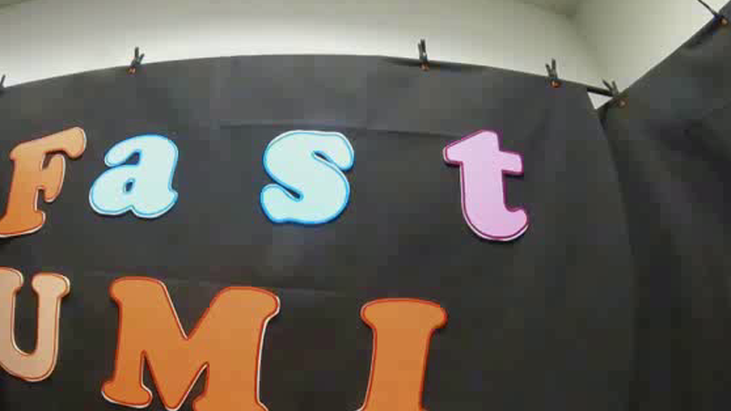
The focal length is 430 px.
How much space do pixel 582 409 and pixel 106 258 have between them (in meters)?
1.08

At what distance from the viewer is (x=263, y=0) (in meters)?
1.56

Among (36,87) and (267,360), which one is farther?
(36,87)

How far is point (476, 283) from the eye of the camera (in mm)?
801

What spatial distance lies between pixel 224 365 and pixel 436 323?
411 millimetres

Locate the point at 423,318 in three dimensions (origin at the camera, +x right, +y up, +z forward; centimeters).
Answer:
(11.7, -23.5, 76.2)

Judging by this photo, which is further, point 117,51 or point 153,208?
point 117,51

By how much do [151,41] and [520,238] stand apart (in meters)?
1.46

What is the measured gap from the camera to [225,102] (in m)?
0.92

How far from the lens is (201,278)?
0.75 m

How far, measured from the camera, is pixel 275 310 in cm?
73.7

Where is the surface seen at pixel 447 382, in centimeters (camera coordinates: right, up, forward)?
(17.2, -36.4, 71.9)

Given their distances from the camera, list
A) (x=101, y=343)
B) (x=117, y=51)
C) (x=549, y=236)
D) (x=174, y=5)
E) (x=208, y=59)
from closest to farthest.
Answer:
(x=101, y=343) < (x=549, y=236) < (x=208, y=59) < (x=117, y=51) < (x=174, y=5)

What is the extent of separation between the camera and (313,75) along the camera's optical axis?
0.99 metres

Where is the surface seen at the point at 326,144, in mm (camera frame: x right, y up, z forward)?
(-78, 148, 890)

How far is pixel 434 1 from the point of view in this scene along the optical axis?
1725 millimetres

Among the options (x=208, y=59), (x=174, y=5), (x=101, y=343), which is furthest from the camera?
(x=174, y=5)

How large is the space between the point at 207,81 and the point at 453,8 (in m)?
1.32

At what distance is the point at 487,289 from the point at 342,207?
1.130 ft

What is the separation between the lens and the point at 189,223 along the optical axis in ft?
2.59

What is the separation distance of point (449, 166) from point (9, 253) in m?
1.04

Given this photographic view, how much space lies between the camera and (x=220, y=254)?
0.77m

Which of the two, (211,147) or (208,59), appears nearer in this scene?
(211,147)
